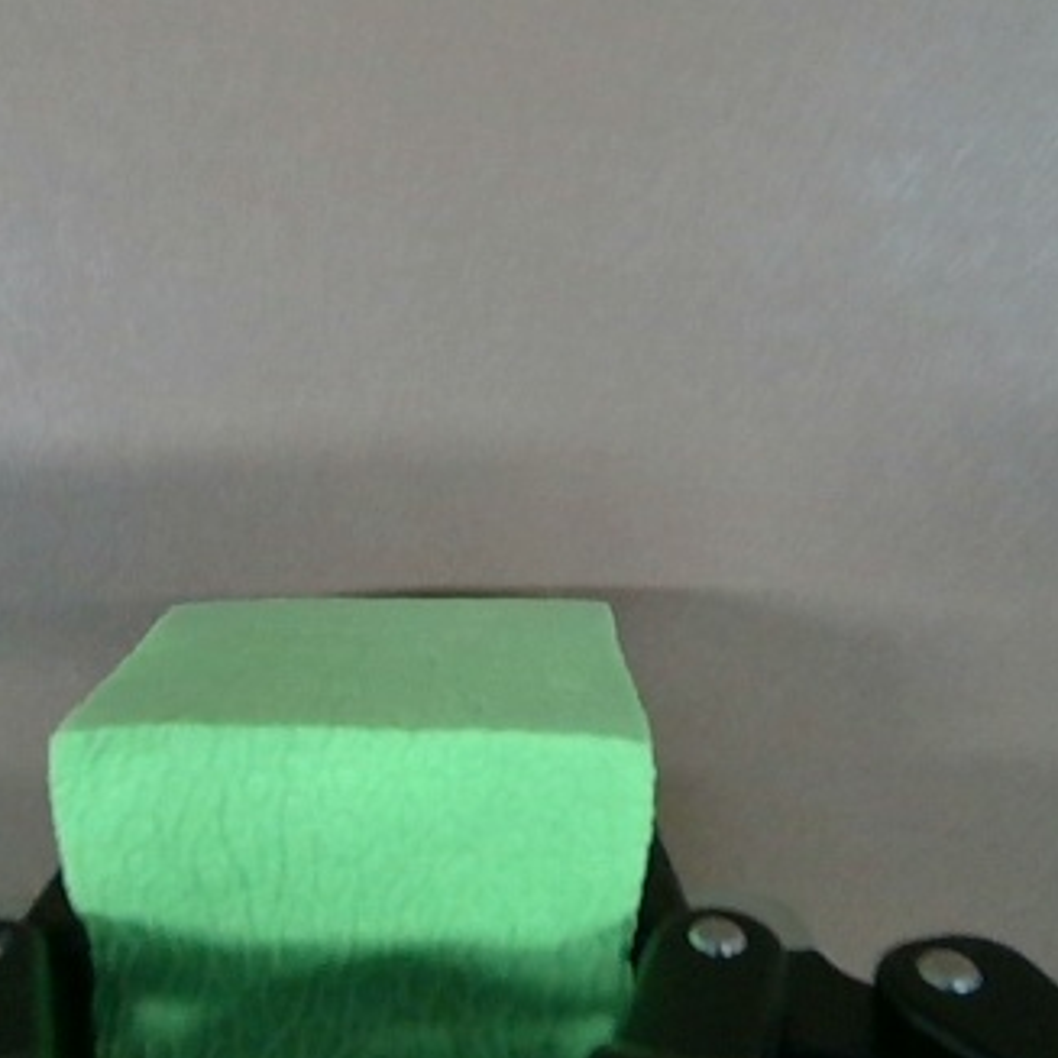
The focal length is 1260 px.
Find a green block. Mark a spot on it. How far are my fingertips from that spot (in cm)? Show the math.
Where the fingertips would meet: pixel (382, 816), depth ~ 16.4 cm
Green block: pixel (351, 823), depth ~ 11.6 cm
Ahead = object depth - fingertip depth = 11.6 - 16.4 = -4.8 cm
Right of the fingertips ~ 0.0 cm
Down from the fingertips ~ -1.7 cm
Straight-line distance = sqrt(ahead**2 + right**2 + down**2) = sqrt((-4.8)**2 + 0.0**2 + (-1.7)**2) = 5.1 cm
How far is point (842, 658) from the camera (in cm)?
19.2
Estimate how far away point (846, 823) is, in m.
0.192
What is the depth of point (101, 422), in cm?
20.7
